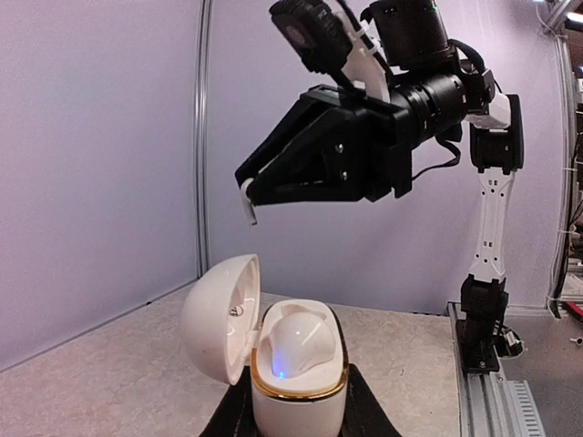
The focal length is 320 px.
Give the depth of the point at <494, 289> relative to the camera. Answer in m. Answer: 0.470 m
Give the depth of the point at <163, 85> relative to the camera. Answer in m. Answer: 0.781 m
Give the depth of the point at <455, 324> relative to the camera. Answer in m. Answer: 0.633 m
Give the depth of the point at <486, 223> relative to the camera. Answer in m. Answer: 0.485 m
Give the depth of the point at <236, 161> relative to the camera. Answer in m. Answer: 0.920 m
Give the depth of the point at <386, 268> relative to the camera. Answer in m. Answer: 0.800 m
